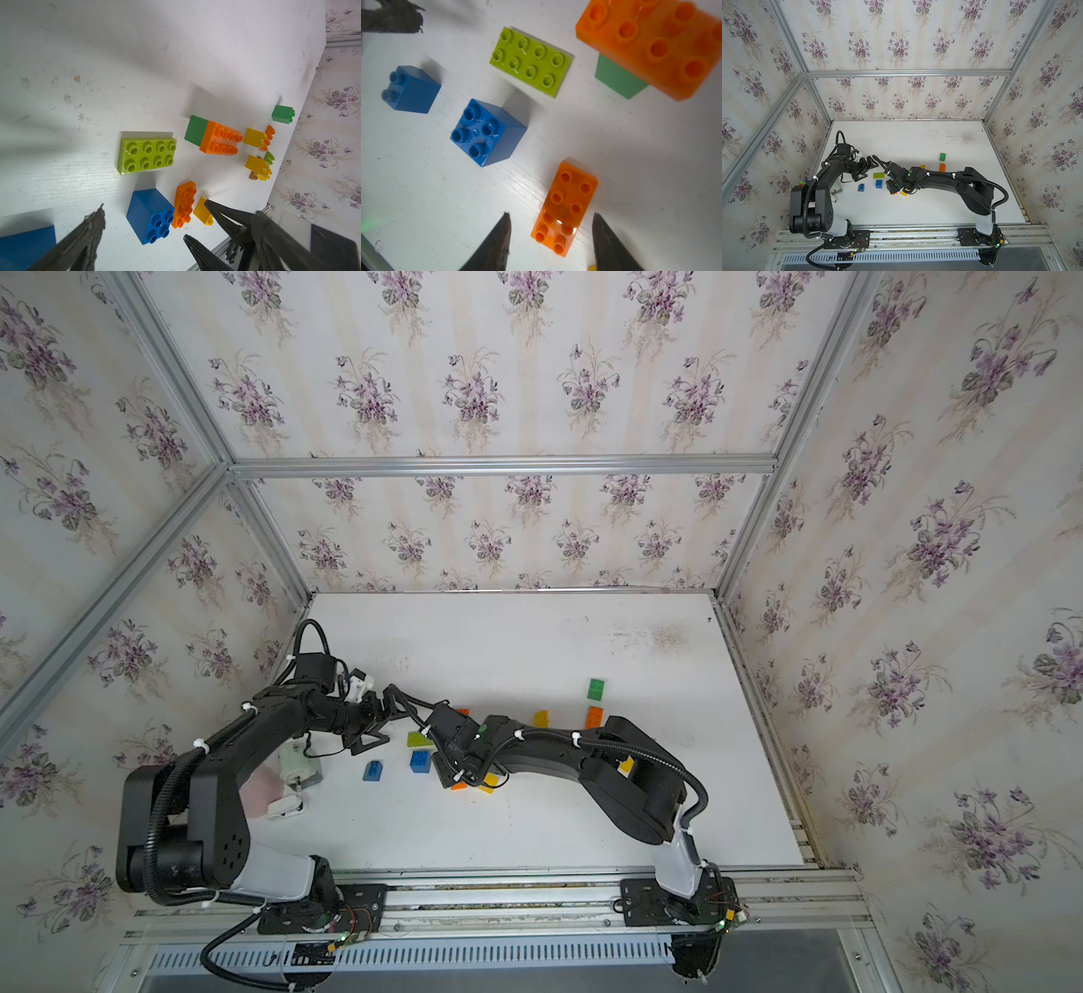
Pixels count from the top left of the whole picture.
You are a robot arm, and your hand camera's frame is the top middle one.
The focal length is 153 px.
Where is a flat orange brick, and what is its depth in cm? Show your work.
Position in the image: (564, 209)
Edge pixels: (547, 246), (581, 169)
Size in pixels = sqrt((581 - 547)^2 + (246 - 169)^2) = 84 px
True size ≈ 6.4 cm
Distance from the camera = focal length * true size / size in pixels = 153 * 6.4 / 84 = 11.7 cm
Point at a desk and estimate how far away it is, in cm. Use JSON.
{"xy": [660, 189], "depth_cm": 11.4}
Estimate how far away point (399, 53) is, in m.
0.16
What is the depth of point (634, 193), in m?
0.12
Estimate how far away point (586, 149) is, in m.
0.12
